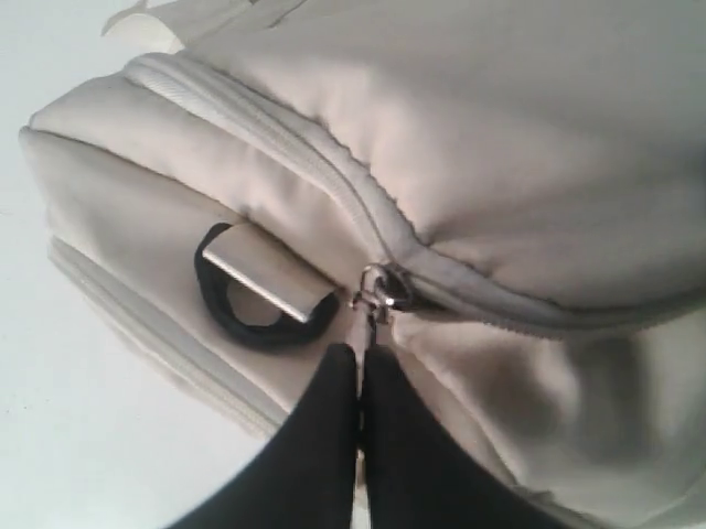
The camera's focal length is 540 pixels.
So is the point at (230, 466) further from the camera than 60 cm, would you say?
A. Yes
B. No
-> B
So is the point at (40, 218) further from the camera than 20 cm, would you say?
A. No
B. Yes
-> B
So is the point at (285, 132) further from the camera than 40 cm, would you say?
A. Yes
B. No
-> B
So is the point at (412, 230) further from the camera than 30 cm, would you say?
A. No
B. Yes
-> A
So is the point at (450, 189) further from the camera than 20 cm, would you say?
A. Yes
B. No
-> B
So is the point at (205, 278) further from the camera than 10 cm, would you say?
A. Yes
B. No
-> A
